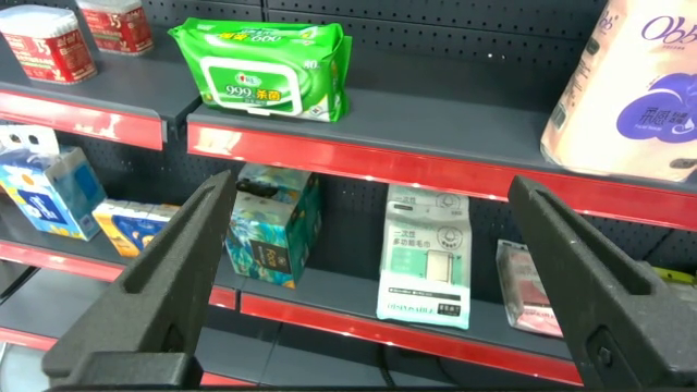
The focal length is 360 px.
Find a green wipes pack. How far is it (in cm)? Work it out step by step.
Location: (261, 65)
Opposite edges: (188, 66), (346, 73)
Size in the image = √((346 - 188)² + (73 - 66)²) = 158 px
Real size ≈ 17.7 cm
Distance from the camera = focal length × real size / size in the image = 360 × 17.7 / 158 = 40.3 cm
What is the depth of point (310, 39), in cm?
38.3
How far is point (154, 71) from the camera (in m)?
0.504
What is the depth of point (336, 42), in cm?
38.7
